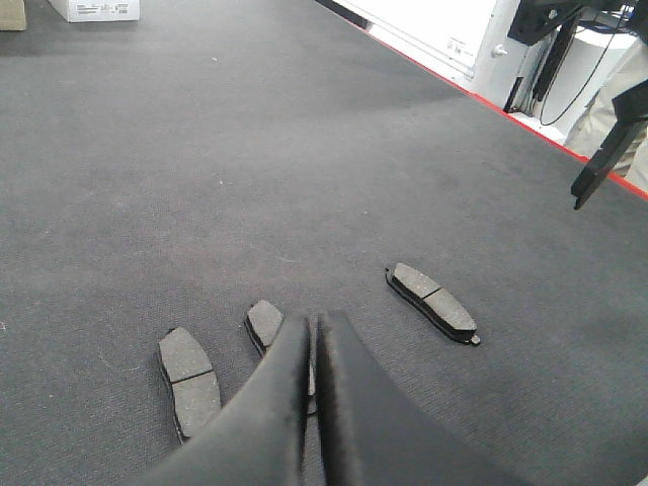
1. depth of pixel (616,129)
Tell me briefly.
Depth: 38.9cm.
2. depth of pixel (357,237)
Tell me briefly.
Depth: 57.2cm.
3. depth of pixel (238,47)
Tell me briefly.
Depth: 101.2cm.
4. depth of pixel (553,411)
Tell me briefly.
Depth: 42.8cm.
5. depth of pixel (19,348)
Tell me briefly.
Depth: 38.8cm.
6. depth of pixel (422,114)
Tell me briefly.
Depth: 89.8cm.
